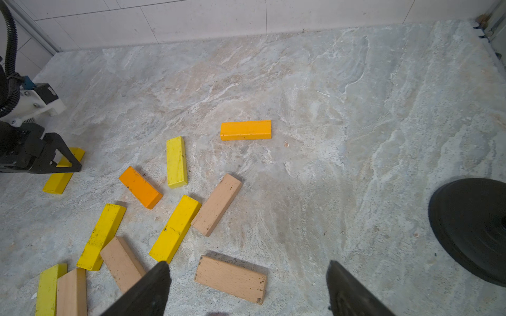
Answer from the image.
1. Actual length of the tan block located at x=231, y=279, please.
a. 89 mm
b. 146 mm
a
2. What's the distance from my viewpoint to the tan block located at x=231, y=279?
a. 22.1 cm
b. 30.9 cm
a
